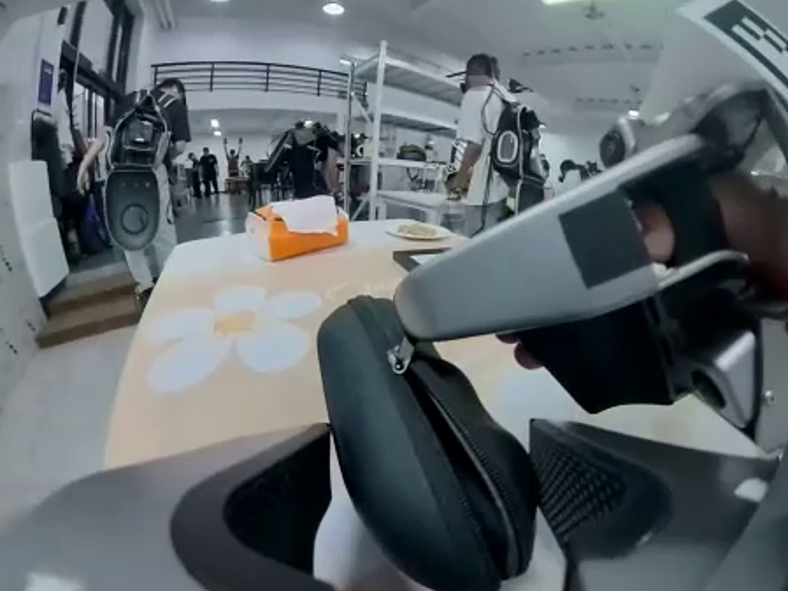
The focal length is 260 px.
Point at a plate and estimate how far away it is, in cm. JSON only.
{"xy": [394, 228], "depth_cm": 60.0}
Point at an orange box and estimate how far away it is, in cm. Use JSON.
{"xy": [276, 244], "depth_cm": 36.1}
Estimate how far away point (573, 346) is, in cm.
9.3
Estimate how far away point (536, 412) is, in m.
0.17
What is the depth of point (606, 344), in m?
0.09
